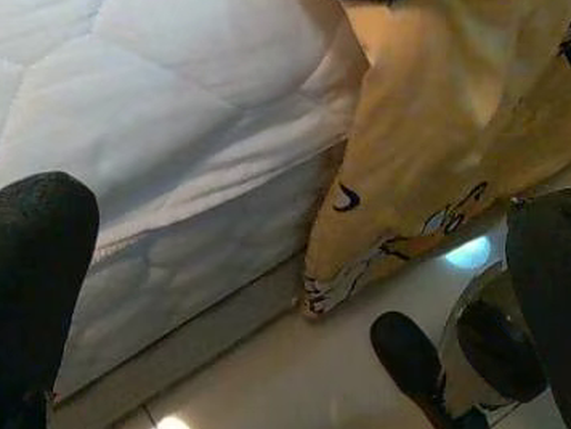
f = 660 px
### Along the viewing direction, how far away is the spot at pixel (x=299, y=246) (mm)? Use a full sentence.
Seen from the camera, the spot at pixel (x=299, y=246) lies at a depth of 532 mm.

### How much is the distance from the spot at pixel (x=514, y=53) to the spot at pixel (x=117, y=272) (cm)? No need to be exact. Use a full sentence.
In the real scene, the spot at pixel (x=514, y=53) and the spot at pixel (x=117, y=272) are separated by 26 cm, point to point.

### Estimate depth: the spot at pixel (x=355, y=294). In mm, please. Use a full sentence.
Along the camera's viewing axis, the spot at pixel (x=355, y=294) is 854 mm out.

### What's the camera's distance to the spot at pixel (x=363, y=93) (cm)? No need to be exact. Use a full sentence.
In camera coordinates, the spot at pixel (x=363, y=93) has a depth of 35 cm.

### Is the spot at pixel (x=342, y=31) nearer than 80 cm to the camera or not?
yes

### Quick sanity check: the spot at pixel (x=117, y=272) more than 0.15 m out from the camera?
yes

